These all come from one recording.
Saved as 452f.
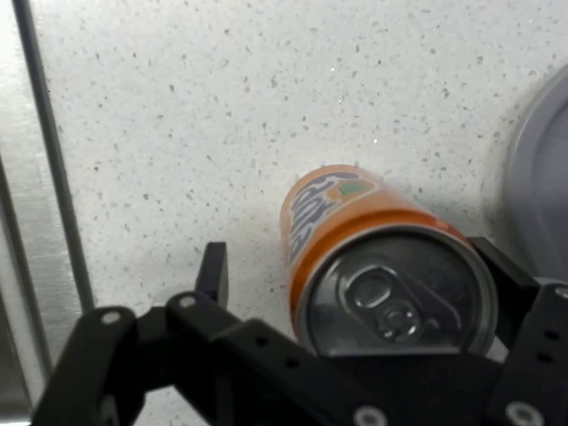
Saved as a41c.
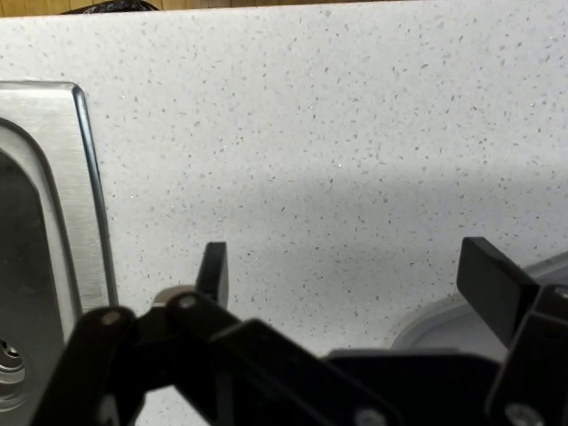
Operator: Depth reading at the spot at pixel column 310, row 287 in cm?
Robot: Estimated at 33.7cm.
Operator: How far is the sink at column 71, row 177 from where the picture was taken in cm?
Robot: 30.9cm or so.
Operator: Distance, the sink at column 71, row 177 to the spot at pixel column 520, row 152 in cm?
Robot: Around 31.9cm.
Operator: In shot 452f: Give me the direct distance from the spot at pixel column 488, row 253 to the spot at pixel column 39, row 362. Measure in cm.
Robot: I'd say 22.9cm.
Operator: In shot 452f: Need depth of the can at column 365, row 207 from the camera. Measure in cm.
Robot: About 13.1cm from the camera.
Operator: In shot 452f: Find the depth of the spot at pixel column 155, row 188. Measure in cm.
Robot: Looks like 21.5cm.
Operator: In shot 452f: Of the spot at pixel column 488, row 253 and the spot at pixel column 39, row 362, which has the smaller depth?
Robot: Looks like the spot at pixel column 488, row 253.
